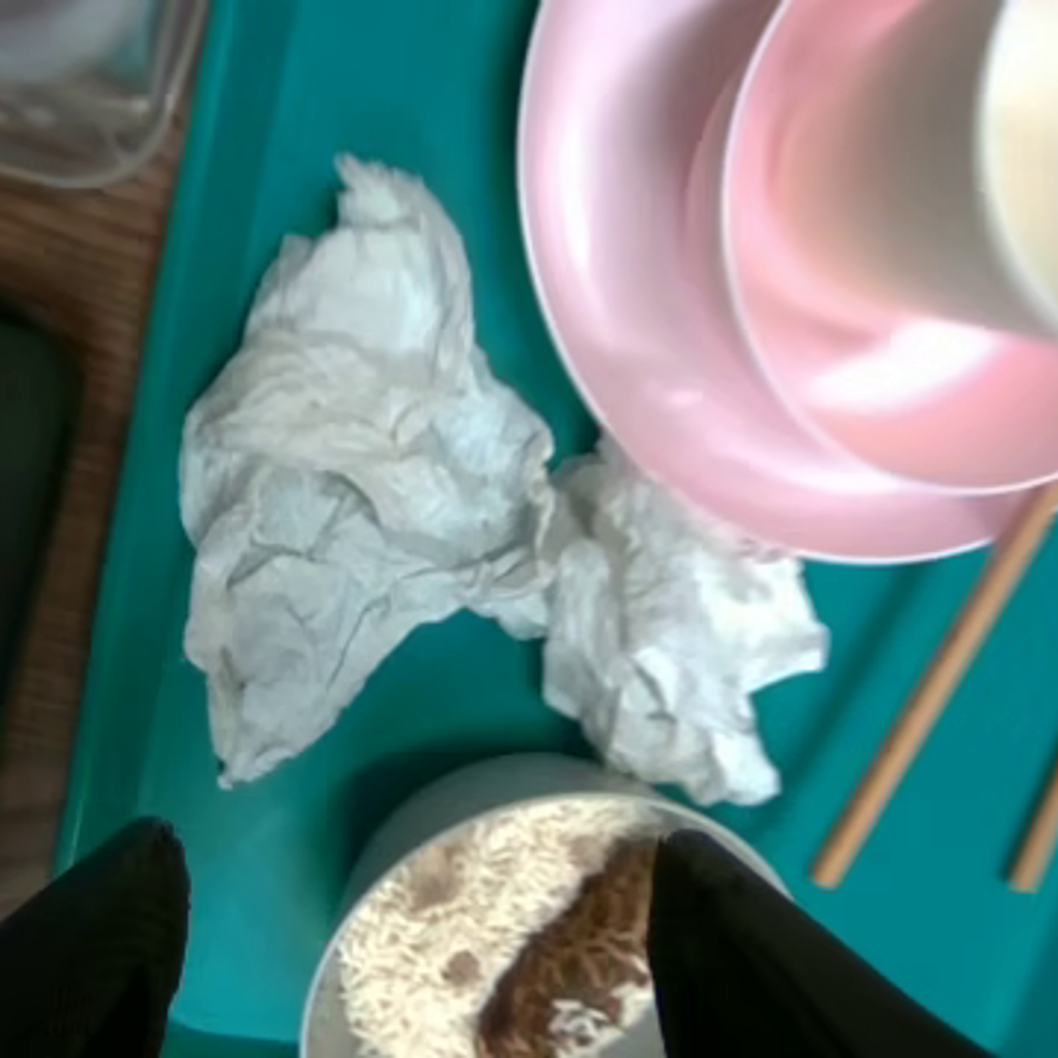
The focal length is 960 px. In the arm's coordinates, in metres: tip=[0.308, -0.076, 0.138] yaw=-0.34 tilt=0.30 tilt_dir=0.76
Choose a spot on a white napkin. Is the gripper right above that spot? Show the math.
White napkin: pixel (371, 504)
Where the gripper would land: (340, 570)
Error right in the image ≈ 0.007 m
Error up in the image ≈ 0.017 m
Image right, in the arm's axes = (cos(yaw), sin(yaw)) = (cos(-0.34), sin(-0.34)) = (0.943, -0.333)
Image up, in the arm's axes = (-sin(yaw), cos(yaw)) = (0.333, 0.943)
Move = error right * image right + error up * image up = 0.007 * (0.943, -0.333) + 0.017 * (0.333, 0.943) = (0.012, 0.014) m
New position = tip + move = (0.308, -0.076) + (0.012, 0.014) = (0.320, -0.062) m
Distance to move = sqrt(0.012^2 + 0.014^2) = 0.018 m
Lined up (within 0.02 m)? 0.018 < 0.02, so yes
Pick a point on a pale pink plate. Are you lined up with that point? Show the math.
Pale pink plate: pixel (627, 72)
Where the gripper would land: (340, 570)
Error right in the image ≈ 0.064 m
Error up in the image ≈ 0.113 m
Image right, in the arm's axes = (cos(yaw), sin(yaw)) = (cos(-0.34), sin(-0.34)) = (0.943, -0.333)
Image up, in the arm's axes = (-sin(yaw), cos(yaw)) = (0.333, 0.943)
Move = error right * image right + error up * image up = 0.064 * (0.943, -0.333) + 0.113 * (0.333, 0.943) = (0.098, 0.085) m
New position = tip + move = (0.308, -0.076) + (0.098, 0.085) = (0.406, 0.009) m
Distance to move = sqrt(0.098^2 + 0.085^2) = 0.130 m
Lined up (within 0.02 m)? 0.130 >= 0.02, so no
